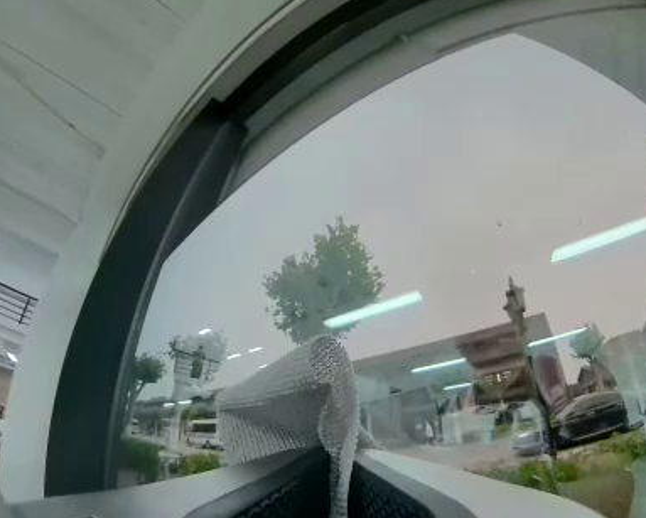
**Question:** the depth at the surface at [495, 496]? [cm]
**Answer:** approx. 5.1 cm

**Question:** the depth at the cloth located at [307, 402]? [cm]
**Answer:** approx. 8.9 cm

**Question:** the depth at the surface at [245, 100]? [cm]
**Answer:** approx. 108.8 cm

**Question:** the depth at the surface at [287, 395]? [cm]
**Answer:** approx. 9.1 cm

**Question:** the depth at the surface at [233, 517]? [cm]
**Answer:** approx. 5.4 cm

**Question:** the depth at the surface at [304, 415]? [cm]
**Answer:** approx. 8.9 cm

